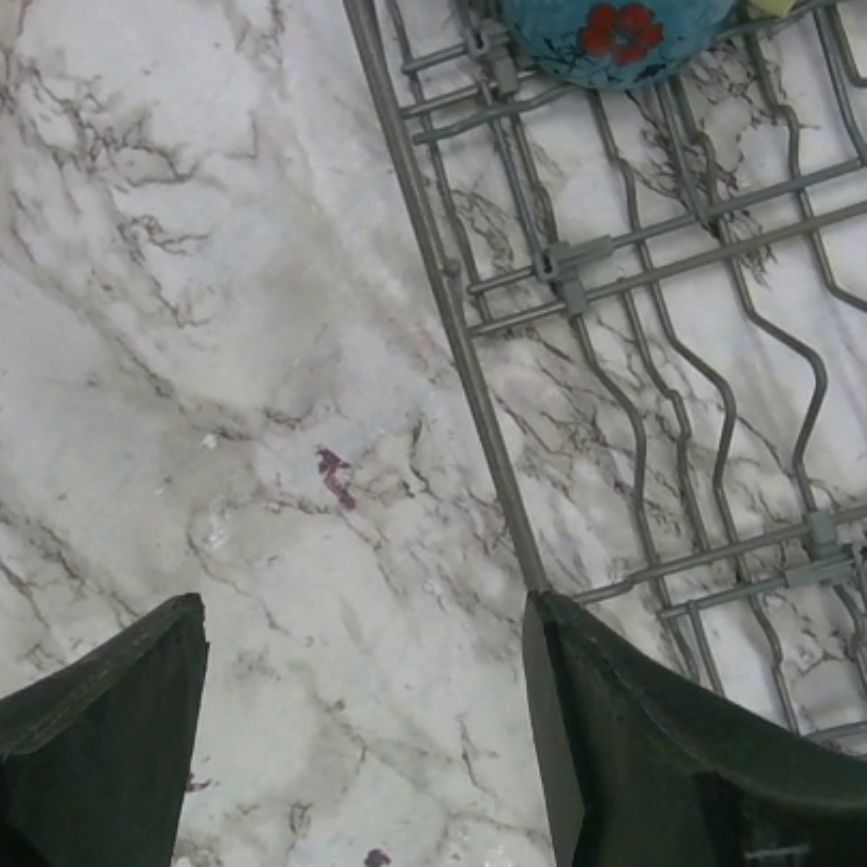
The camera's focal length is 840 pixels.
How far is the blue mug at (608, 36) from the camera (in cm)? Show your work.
Physical size: about 6.4 cm
Edge pixels: (514, 36), (713, 36)
Size in pixels = 713 - 514 = 199 px
Depth = focal length * physical size / size in pixels = 840 * 6.4 / 199 = 27.0 cm
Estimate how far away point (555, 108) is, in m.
0.305
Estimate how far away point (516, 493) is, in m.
0.289
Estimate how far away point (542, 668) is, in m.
0.140
